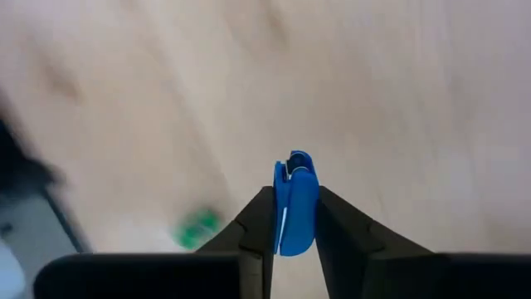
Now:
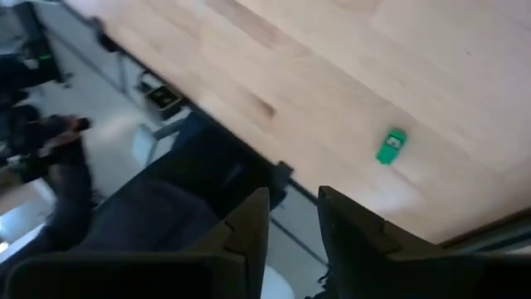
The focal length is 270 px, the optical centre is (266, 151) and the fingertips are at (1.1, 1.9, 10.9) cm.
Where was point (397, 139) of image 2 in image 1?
[206, 227]
